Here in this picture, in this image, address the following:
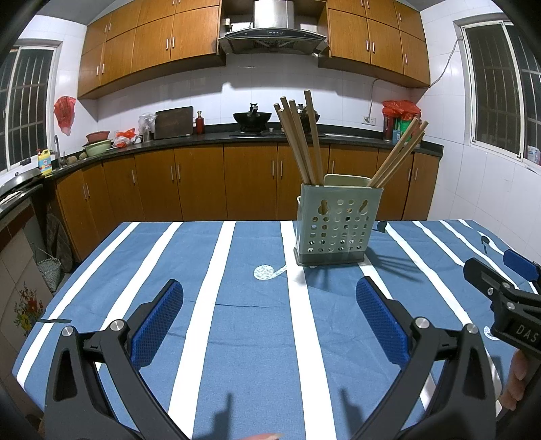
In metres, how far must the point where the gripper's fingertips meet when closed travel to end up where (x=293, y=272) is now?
0.215

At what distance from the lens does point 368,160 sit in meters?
1.451

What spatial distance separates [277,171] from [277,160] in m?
0.082

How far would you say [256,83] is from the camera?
1.662 meters

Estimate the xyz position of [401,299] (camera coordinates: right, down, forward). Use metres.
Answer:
(0.206, 0.124, 0.261)

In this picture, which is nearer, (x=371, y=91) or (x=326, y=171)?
(x=326, y=171)

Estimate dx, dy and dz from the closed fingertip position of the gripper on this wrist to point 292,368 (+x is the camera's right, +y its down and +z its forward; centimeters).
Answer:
(2.5, 12.6, 5.2)

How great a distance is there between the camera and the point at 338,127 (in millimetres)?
1852

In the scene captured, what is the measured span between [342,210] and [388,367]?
0.765 ft

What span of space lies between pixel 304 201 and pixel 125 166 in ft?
5.572

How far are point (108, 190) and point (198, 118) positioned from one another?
1.070m

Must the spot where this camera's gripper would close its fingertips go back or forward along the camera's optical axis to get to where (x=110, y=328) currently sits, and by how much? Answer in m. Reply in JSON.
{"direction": "back", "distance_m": 0.073}

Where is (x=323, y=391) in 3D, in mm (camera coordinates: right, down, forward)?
(54, 175, 153)

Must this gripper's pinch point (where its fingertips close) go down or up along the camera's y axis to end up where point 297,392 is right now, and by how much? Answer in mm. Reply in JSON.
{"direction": "down", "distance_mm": 139}

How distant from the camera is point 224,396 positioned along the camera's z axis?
148 mm

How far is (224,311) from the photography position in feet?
0.844

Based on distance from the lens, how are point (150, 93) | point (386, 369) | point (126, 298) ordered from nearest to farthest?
point (386, 369)
point (126, 298)
point (150, 93)

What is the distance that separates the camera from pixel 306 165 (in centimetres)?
26.6

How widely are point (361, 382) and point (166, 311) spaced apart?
0.685 ft

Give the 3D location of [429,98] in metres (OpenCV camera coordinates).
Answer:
(1.619, -1.231, 1.373)

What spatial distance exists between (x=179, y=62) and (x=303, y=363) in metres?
2.020

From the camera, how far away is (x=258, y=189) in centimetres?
152.7

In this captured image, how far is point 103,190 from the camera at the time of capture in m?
1.398

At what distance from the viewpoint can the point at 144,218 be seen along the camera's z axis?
62.69 inches

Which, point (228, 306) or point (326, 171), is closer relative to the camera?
point (228, 306)

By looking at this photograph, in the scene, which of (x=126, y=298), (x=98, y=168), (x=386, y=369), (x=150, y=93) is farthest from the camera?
(x=150, y=93)

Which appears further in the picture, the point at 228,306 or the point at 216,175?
the point at 216,175
